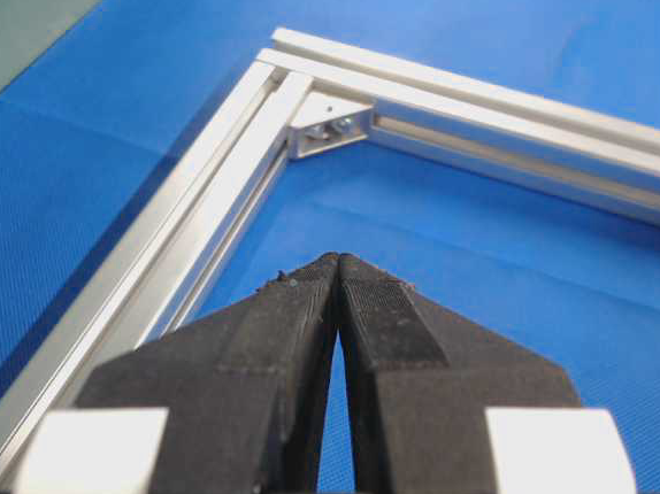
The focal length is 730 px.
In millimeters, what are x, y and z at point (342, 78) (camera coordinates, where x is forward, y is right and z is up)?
(324, 5, 75)

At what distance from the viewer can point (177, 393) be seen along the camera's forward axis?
77mm

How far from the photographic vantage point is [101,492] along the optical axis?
0.216 ft

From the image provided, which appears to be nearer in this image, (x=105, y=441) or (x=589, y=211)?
(x=105, y=441)

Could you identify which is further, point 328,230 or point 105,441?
point 328,230

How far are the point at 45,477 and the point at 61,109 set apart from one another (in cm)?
30.2

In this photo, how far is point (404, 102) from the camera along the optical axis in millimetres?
319

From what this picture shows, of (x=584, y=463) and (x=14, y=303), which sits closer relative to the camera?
(x=584, y=463)

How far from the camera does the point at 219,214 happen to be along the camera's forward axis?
0.868 ft

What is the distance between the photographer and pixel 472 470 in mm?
66

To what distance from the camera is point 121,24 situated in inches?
15.21

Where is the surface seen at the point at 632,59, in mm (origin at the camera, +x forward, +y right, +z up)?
(400, 166, 103)

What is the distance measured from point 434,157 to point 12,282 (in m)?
0.185

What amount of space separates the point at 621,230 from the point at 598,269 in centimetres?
2.8

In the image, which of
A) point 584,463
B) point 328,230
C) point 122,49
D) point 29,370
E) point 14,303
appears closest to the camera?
point 584,463

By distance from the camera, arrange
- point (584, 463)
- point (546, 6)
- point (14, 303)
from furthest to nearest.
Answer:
point (546, 6) > point (14, 303) > point (584, 463)

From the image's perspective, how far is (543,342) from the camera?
0.276m

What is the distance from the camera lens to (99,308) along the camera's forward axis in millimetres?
231

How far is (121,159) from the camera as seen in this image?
1.053ft

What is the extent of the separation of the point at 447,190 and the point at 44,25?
0.228 meters

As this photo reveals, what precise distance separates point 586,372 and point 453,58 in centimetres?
19.1

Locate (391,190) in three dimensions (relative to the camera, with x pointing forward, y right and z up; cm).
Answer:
(32.2, 2.7, 2.5)

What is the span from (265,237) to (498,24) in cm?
20.6
